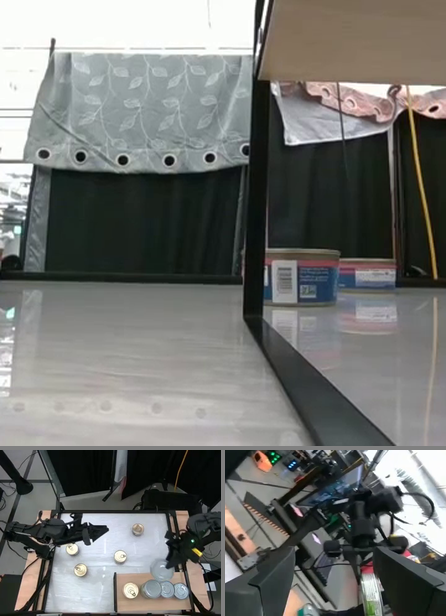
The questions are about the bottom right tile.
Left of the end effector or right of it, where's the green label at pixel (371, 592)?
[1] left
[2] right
2
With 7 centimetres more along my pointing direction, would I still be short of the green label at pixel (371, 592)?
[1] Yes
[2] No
1
